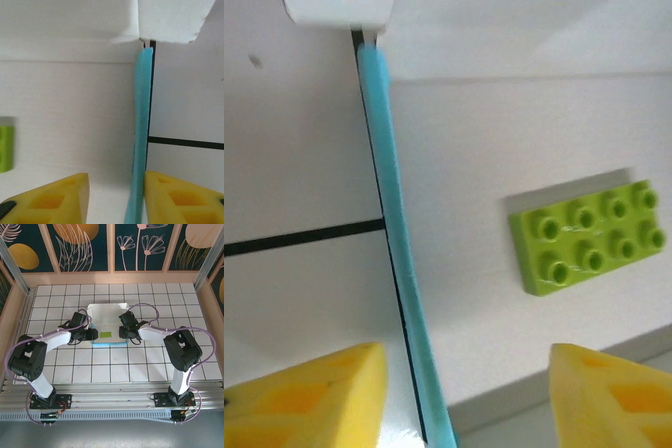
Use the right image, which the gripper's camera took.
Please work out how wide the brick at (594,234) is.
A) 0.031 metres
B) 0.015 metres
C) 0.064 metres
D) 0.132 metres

A) 0.031 metres

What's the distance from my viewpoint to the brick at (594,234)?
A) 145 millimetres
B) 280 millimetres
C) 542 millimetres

A) 145 millimetres

